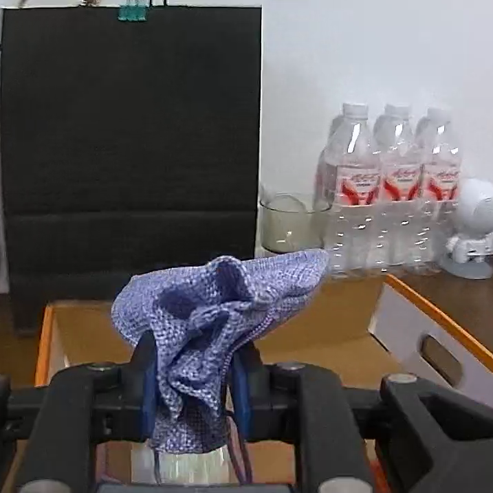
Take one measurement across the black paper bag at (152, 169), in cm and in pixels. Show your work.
Real size ≈ 25.5 cm
Endpoints: (0, 169), (259, 169)
Apparent size = 259 − 0 = 259 px
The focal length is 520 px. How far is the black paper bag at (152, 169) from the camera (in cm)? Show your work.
Distance from the camera = focal length × real size / apparent size = 520 × 25.5 / 259 = 51.2 cm
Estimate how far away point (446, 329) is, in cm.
40.0
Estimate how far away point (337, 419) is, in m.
0.08
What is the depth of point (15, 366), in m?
0.47
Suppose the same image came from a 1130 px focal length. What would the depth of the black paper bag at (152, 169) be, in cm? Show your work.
Distance from the camera = focal length × real size / apparent size = 1130 × 25.5 / 259 = 111.3 cm
